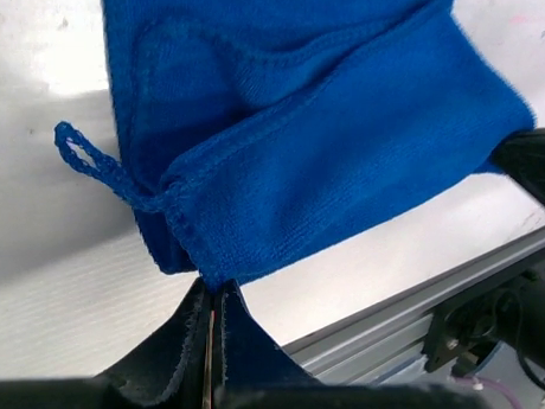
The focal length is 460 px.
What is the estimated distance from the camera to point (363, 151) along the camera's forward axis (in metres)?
0.161

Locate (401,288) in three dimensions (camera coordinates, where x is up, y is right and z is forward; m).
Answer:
(-0.056, 0.085, 0.314)

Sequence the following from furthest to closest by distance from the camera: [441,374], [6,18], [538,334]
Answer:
[441,374] → [538,334] → [6,18]

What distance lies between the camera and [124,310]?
0.182 m

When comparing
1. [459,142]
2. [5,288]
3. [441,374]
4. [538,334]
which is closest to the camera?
[5,288]

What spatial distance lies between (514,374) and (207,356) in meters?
0.579

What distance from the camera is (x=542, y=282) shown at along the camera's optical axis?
39.6 centimetres

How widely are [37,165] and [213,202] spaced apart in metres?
0.055

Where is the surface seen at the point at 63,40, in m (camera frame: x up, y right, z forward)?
(0.046, -0.059, 0.126)

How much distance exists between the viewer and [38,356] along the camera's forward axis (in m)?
0.168

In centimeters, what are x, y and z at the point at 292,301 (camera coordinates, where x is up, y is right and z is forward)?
(-5.2, 1.0, 24.7)

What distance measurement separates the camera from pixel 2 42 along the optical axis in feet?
0.383

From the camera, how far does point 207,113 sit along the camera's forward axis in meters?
0.158

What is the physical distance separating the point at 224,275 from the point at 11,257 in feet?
0.237

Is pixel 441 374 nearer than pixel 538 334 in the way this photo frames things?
No

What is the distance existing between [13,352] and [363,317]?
8.18 inches

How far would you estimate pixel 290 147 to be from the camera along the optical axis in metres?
0.157

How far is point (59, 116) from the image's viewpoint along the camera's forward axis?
0.134 m

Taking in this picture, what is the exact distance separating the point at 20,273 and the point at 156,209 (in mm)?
58

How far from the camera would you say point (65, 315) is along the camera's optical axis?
16.7cm

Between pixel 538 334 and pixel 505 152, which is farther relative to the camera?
pixel 538 334

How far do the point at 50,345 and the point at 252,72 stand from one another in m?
0.125

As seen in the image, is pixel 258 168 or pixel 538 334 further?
pixel 538 334
